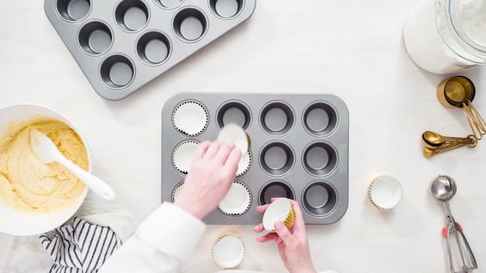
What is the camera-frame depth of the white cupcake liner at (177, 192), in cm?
78.8
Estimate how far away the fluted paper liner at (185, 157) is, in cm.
79.1
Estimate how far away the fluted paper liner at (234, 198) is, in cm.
79.7
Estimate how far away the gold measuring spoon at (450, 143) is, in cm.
83.2
